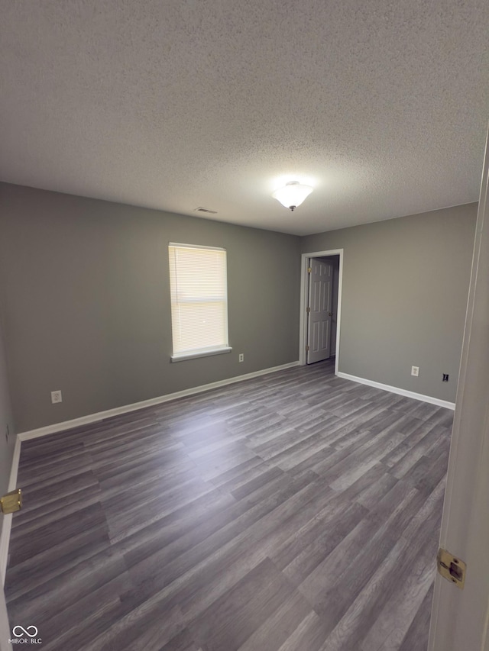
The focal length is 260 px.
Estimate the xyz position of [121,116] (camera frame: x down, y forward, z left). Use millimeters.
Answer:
(-1179, 1474, 695)

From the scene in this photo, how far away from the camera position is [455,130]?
1588 mm

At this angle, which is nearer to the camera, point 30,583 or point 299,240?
point 30,583

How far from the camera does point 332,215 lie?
3.44 m

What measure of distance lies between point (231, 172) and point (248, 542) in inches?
103

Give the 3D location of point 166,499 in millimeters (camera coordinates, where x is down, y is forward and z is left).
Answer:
(1220, 1833, 543)

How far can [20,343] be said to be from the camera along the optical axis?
8.18 feet

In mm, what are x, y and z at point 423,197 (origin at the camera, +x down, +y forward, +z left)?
(-1350, 2752, -1885)

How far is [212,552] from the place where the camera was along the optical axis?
57.6 inches

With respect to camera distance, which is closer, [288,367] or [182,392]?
[182,392]

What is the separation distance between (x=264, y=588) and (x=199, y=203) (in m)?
3.20

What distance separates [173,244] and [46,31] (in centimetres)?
238

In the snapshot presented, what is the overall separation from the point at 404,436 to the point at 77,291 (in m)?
3.66

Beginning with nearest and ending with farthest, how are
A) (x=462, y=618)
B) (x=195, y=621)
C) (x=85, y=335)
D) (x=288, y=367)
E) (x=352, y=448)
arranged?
(x=462, y=618), (x=195, y=621), (x=352, y=448), (x=85, y=335), (x=288, y=367)

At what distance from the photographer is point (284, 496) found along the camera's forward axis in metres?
1.85

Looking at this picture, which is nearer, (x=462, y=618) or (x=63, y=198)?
(x=462, y=618)

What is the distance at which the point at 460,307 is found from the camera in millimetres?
3072

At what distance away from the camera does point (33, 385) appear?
257cm

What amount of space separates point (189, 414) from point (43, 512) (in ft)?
5.02

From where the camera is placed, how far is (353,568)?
1.38m

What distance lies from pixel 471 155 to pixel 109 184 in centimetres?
290

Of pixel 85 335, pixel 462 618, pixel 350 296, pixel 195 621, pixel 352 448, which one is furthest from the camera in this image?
pixel 350 296

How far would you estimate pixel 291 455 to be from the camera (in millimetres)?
2314
